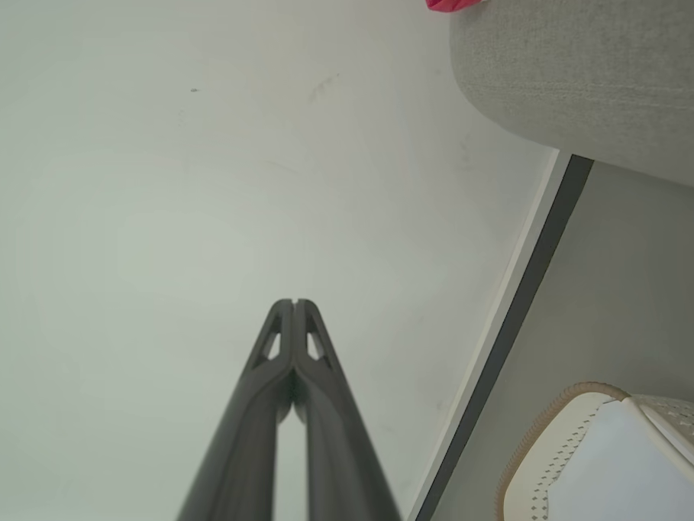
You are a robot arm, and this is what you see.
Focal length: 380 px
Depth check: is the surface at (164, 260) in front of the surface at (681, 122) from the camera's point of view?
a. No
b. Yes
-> a
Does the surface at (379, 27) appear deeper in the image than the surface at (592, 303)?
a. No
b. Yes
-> a
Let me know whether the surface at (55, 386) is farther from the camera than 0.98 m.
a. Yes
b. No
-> b
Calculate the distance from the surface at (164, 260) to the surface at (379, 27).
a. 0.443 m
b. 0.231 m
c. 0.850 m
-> a
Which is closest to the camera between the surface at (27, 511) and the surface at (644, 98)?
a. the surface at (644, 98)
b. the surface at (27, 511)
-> a
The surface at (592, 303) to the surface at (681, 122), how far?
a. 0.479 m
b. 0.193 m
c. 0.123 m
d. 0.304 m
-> a
